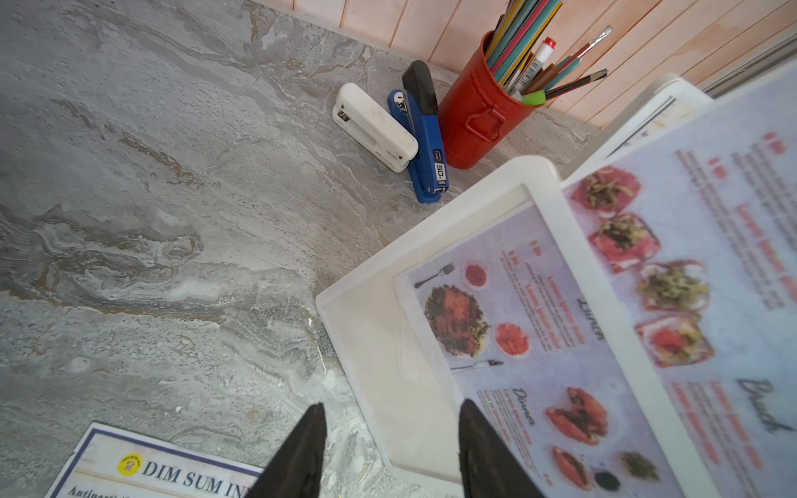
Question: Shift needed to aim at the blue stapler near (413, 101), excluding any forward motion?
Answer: Right: 2.6 centimeters, up: 9.1 centimeters.

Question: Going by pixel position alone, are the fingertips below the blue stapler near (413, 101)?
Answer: Yes.

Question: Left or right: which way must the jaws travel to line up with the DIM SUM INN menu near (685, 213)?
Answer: Right.

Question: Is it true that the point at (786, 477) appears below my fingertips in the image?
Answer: Yes.

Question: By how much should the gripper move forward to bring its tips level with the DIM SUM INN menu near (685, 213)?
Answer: 2.0 centimeters.

